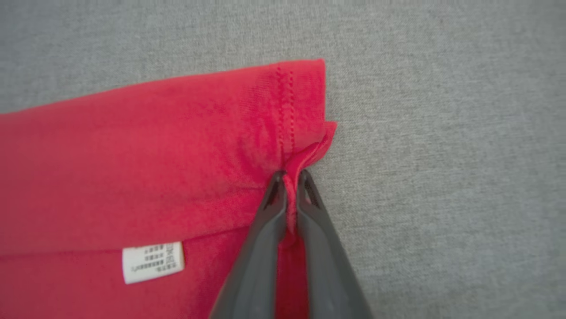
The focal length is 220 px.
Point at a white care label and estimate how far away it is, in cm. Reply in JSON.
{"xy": [153, 261], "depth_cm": 8.9}
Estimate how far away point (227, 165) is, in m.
0.092
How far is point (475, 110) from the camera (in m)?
0.105
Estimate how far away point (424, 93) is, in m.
0.107
